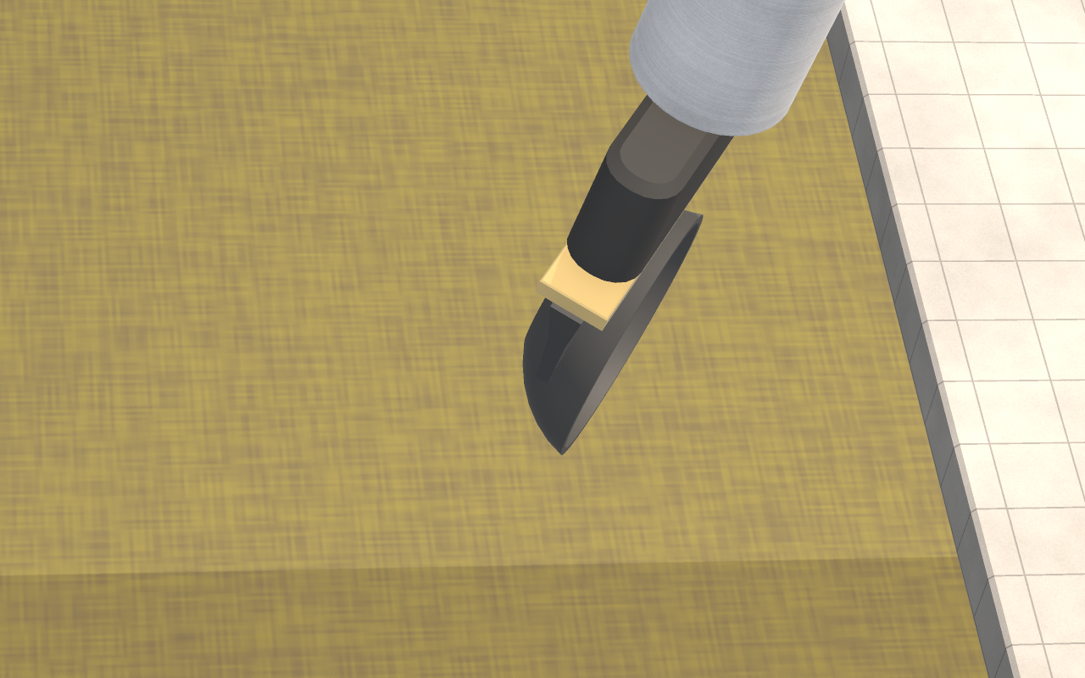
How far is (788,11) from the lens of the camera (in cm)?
98.3

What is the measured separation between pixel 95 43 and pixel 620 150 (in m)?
1.80

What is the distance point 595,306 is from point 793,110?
1.80 metres

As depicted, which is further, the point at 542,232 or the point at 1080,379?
the point at 542,232

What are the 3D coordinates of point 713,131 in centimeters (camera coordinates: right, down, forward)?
(5.1, -6.1, 102.1)

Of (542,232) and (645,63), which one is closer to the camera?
(645,63)

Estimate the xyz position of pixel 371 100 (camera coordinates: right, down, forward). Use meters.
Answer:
(-0.137, -0.191, 2.760)

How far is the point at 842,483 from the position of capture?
2.56 m

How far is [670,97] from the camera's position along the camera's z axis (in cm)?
101.7

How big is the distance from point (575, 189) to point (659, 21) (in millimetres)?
1713

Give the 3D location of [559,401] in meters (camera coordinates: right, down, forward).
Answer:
(0.006, 0.020, 1.095)

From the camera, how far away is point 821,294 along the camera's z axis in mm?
2682

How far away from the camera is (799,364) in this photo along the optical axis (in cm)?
263.0

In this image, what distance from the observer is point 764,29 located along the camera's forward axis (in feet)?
3.24

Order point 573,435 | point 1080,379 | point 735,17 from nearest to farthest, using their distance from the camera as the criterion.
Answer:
point 735,17, point 573,435, point 1080,379

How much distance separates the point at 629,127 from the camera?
3.345ft

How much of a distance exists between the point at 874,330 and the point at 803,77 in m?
1.66

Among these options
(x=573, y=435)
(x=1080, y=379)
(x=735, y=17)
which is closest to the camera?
(x=735, y=17)

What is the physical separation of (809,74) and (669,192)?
1.85 meters

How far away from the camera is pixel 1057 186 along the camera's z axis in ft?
4.93

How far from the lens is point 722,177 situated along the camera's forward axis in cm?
275.3
